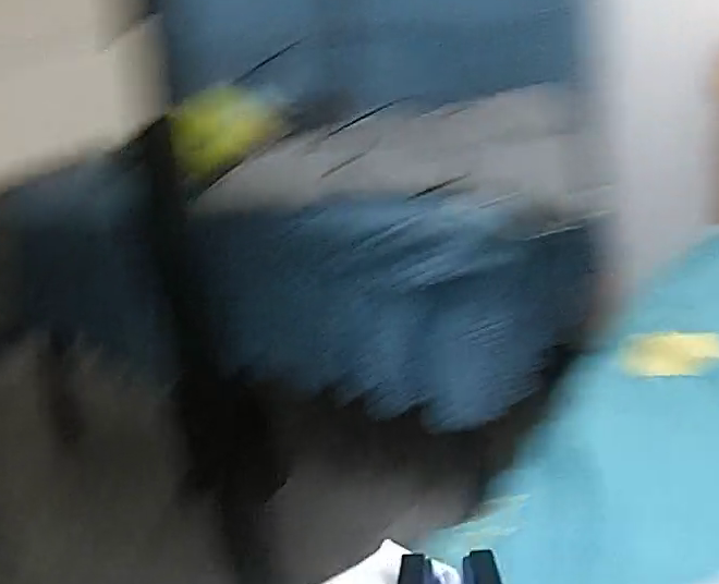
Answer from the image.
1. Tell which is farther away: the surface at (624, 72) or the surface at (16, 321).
surface at (16, 321)
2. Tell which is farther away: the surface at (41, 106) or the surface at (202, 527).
surface at (202, 527)
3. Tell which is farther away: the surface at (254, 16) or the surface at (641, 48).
surface at (254, 16)
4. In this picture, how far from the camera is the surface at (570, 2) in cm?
104.2
